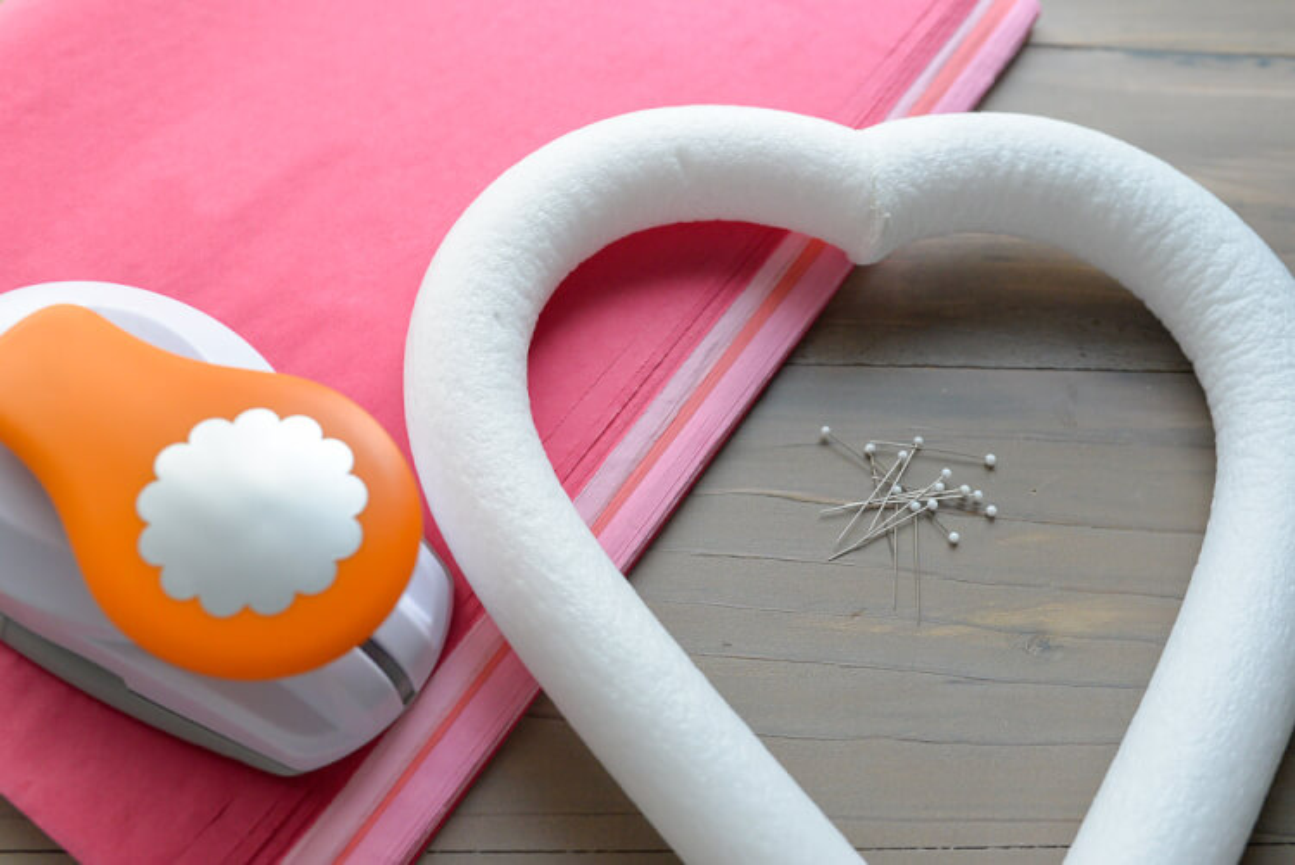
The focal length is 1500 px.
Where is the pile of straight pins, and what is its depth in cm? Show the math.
Location: (902, 498)
Edges: (821, 511), (983, 492)
Size in the image = √((983 - 821)² + (511 - 492)²) = 163 px
Physical size ≈ 4.3 cm
Depth = focal length × physical size / size in the image = 1500 × 4.3 / 163 = 39.6 cm
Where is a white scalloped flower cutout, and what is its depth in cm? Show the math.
Location: (251, 513)
Edges: (140, 551), (356, 477)
Size in the image = √((356 - 140)² + (551 - 477)²) = 228 px
Physical size ≈ 4.3 cm
Depth = focal length × physical size / size in the image = 1500 × 4.3 / 228 = 28.3 cm
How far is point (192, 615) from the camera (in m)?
0.283
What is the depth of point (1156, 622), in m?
0.385
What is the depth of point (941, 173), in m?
0.388
